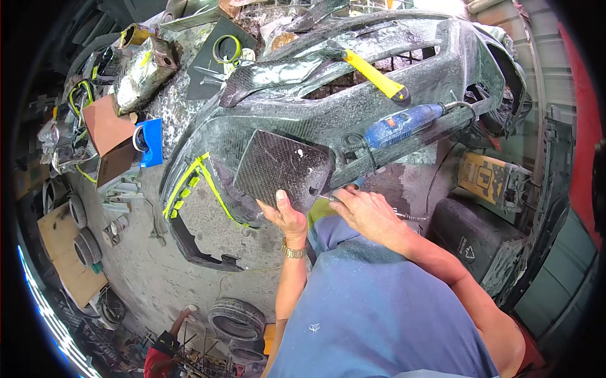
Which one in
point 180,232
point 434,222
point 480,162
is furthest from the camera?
point 434,222

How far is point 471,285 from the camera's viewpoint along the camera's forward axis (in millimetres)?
226

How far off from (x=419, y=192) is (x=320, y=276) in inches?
53.55

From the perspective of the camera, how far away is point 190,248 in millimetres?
647

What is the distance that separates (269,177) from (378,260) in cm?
24.6

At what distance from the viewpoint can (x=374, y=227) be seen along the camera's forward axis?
30.4 centimetres

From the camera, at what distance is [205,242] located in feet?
5.10

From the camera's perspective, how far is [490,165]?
36.07 inches

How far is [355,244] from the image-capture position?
389 millimetres

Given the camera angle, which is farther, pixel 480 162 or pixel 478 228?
pixel 480 162

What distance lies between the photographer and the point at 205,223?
1.50 meters

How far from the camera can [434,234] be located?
136.9cm

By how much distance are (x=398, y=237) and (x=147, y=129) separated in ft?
2.43

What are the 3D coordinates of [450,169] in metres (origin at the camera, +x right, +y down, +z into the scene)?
(1.183, -0.161, 1.351)

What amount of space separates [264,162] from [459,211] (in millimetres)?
1495

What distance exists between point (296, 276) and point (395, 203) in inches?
50.21

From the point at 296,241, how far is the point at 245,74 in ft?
1.12

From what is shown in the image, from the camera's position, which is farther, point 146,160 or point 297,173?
point 146,160

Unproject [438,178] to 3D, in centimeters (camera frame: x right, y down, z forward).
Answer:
(109.4, -8.3, 142.8)

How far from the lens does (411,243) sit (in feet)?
0.97

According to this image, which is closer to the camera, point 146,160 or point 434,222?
point 146,160

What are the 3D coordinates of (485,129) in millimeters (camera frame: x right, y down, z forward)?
(1244, -420, 925)

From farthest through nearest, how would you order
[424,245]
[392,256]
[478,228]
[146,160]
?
[478,228] → [146,160] → [392,256] → [424,245]
